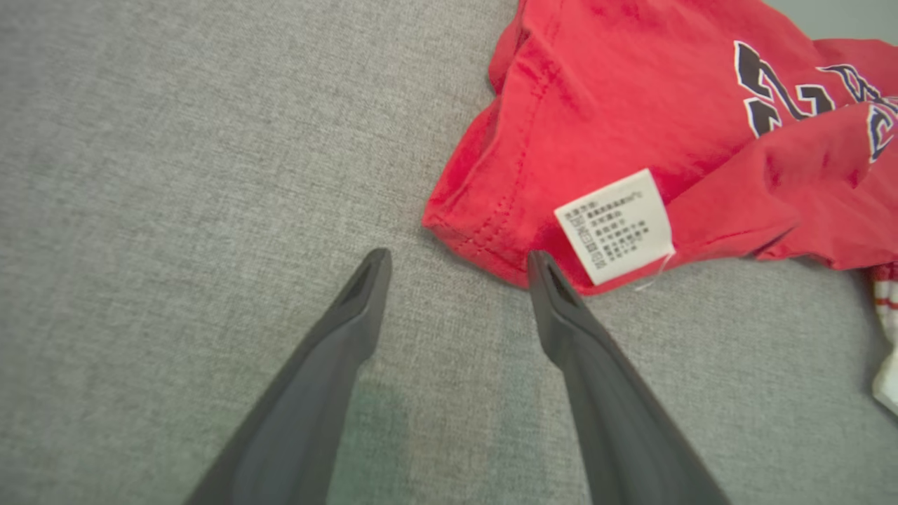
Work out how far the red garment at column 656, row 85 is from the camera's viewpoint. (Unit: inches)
6.7 inches.
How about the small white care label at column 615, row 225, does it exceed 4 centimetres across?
No.
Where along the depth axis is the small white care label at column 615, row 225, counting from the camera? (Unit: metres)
It's roughly 0.095 metres from the lens.
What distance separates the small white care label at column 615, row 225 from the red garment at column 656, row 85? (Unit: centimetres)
About 12.1 centimetres, straight-line.
